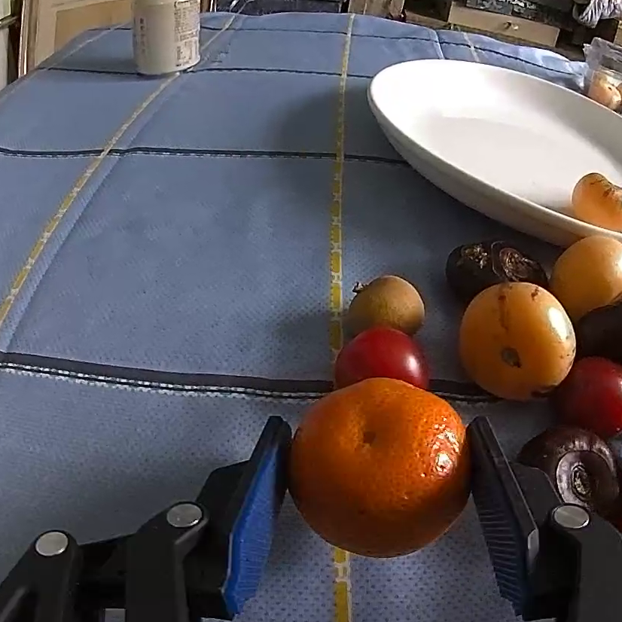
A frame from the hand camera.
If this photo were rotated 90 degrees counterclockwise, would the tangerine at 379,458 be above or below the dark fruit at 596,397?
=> below
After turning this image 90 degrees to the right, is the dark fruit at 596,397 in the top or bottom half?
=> bottom
